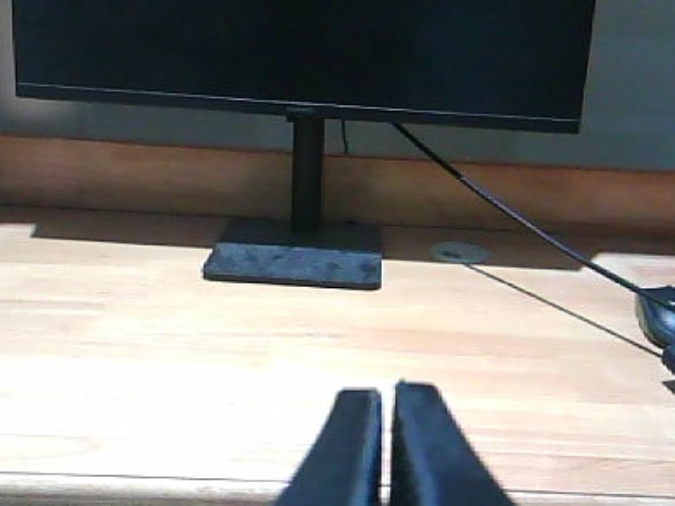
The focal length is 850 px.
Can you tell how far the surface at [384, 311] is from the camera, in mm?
Approximately 768 millimetres
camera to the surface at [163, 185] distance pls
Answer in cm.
Approximately 104.0 centimetres
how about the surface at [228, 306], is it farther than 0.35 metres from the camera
Yes
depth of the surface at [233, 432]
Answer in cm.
Approximately 57.2 centimetres
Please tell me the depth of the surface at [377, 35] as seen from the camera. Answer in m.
Approximately 0.798 metres
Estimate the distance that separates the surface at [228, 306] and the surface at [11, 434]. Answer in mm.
Approximately 219 millimetres
